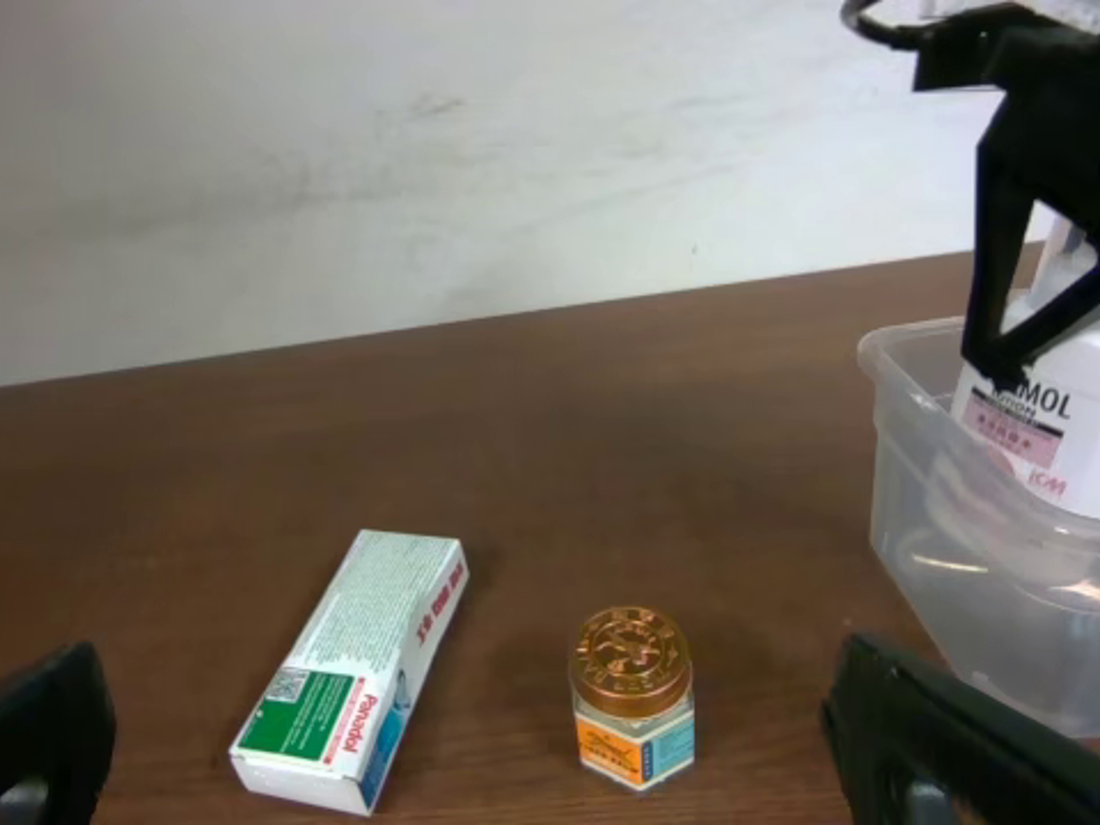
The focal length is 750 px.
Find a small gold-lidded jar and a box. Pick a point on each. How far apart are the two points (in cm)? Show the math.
Small gold-lidded jar: pixel (629, 656), depth ≈ 23.9 cm
Box: pixel (315, 748), depth ≈ 25.1 cm
Gap across the image ≈ 11.0 cm
Depth gap = 25.1 − 23.9 = 1.2 cm
Total distance = √(gap across the image² + depth gap²) = √(11.0² + 1.2²) = 11.1 cm
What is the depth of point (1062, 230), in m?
0.221
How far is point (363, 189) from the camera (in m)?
0.579
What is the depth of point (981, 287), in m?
0.243
